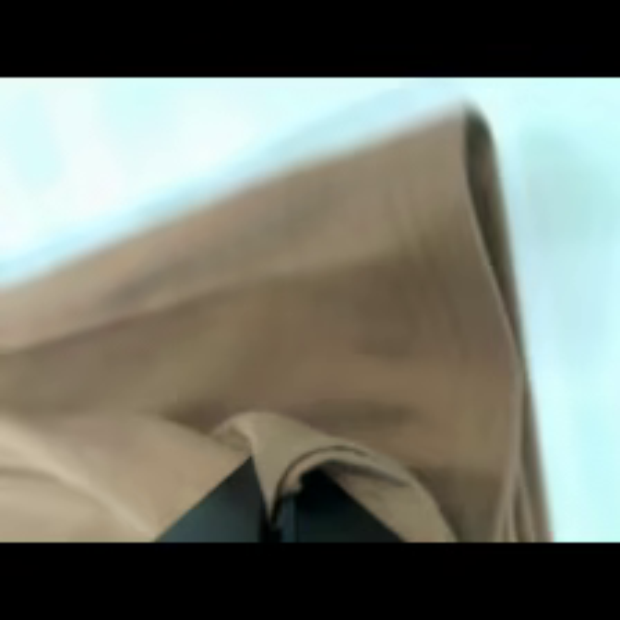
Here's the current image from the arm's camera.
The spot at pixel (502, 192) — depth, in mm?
Depth: 169 millimetres.
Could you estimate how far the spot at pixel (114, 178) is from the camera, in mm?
That's 270 millimetres.
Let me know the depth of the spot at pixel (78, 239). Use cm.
Estimated at 28.9 centimetres.
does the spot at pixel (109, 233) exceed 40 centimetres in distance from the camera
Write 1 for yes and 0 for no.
0
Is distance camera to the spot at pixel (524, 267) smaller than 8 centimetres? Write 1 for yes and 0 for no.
0
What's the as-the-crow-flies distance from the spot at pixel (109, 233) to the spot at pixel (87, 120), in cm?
It comes to 4.9 centimetres.
